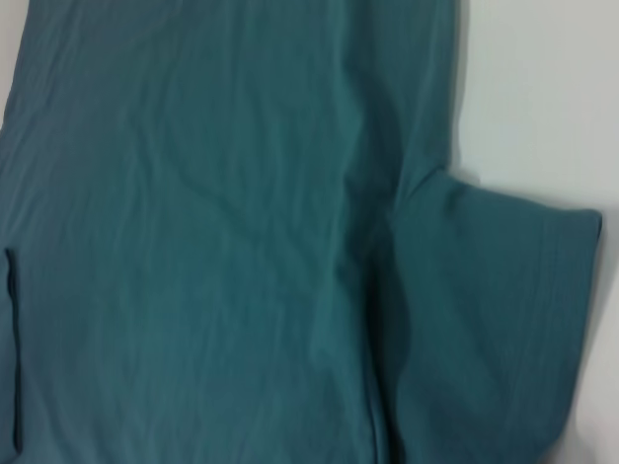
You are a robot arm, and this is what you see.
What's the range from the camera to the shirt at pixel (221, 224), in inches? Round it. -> About 15 in.
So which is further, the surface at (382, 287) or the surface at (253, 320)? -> The surface at (253, 320).
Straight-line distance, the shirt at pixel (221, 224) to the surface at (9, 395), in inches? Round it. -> About 9 in.
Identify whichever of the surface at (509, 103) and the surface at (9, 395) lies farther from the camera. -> The surface at (9, 395).
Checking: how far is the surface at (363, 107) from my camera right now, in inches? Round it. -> About 13 in.
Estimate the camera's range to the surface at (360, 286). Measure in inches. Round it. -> About 11 in.
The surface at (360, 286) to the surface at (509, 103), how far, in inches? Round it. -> About 4 in.
